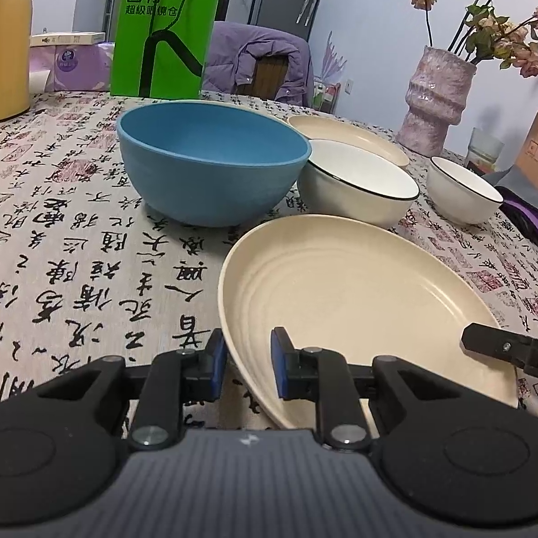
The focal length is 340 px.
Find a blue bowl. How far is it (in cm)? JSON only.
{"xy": [212, 169], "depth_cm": 19.3}
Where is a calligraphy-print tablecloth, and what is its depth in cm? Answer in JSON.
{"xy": [3, 242], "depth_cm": 20.1}
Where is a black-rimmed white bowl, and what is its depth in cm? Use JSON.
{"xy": [357, 189], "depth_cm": 24.1}
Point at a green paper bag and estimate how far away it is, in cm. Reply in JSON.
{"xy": [166, 28], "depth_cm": 48.8}
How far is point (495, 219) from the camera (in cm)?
46.2
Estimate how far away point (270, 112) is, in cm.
63.3
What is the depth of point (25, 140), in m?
0.341
